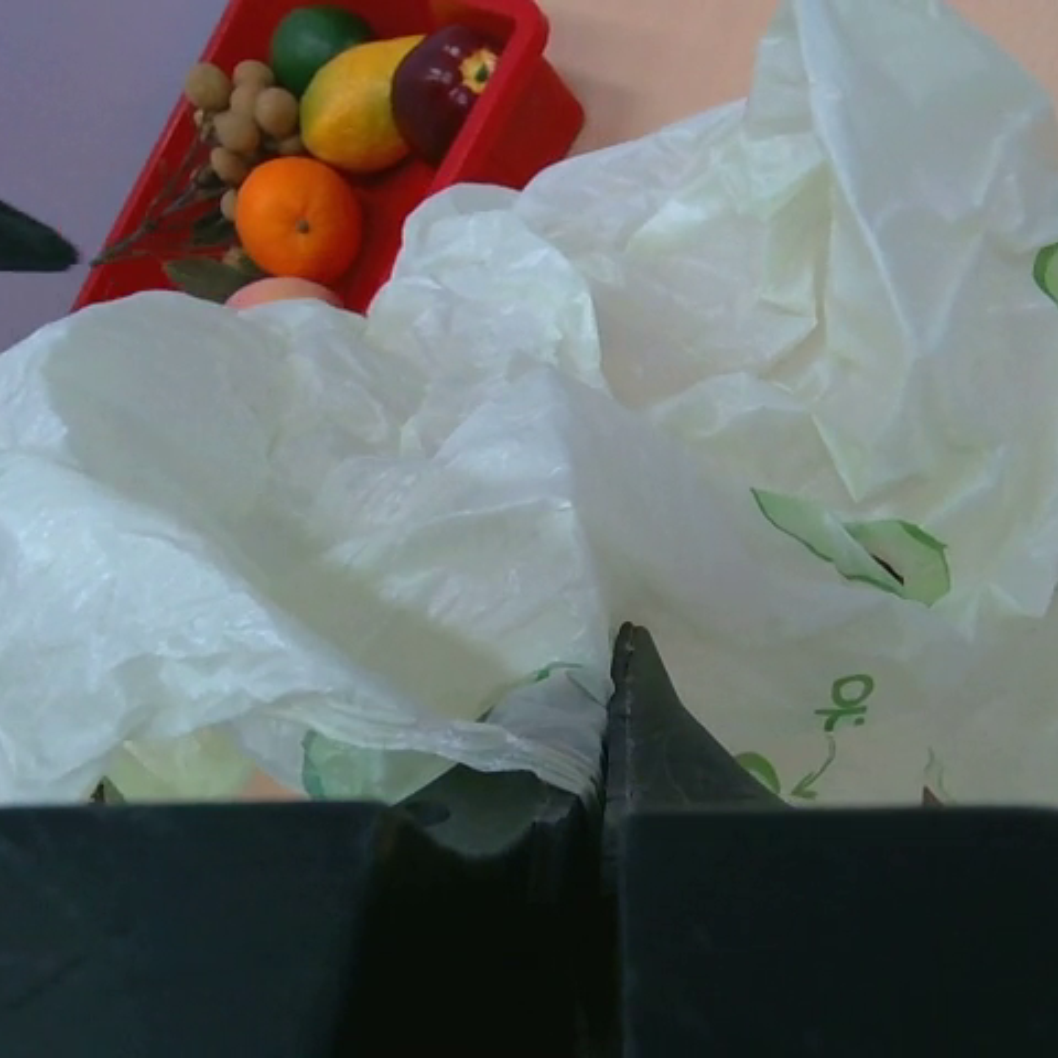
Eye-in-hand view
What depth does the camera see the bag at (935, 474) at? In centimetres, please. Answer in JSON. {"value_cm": 19.0}
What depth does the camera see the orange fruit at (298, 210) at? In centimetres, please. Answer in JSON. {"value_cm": 52.1}
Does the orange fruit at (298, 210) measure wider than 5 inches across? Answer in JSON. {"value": false}
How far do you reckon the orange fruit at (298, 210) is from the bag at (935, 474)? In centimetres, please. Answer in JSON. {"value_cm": 46.6}
